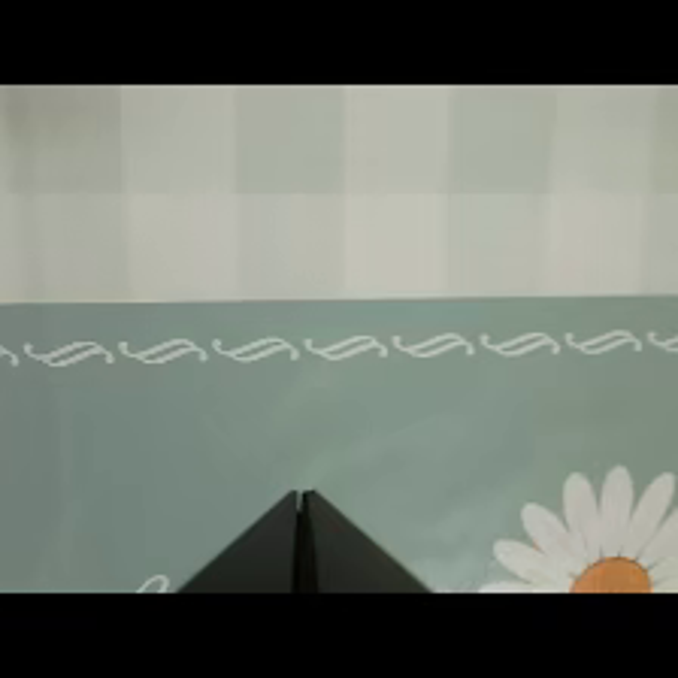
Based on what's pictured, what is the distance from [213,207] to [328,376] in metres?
0.080

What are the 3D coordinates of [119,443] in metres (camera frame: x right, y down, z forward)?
(-0.070, 0.027, 0.278)

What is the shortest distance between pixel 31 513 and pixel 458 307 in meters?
0.190

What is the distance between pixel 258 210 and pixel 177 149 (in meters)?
0.037

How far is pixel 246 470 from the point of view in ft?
0.937

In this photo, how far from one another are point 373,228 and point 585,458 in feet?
0.446

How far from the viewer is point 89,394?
10.75 inches

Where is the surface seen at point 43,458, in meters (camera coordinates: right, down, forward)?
(-0.100, 0.033, 0.277)

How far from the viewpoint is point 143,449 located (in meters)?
0.279

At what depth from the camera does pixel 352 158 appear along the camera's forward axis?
0.261 m

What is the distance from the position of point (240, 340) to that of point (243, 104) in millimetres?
87

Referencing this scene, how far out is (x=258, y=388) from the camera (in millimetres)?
278

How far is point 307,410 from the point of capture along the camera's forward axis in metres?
0.282

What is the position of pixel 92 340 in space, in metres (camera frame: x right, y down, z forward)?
(-0.078, -0.014, 0.268)

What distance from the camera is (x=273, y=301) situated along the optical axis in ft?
0.886

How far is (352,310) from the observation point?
0.274m

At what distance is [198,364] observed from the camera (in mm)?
273

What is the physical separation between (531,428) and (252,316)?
127mm
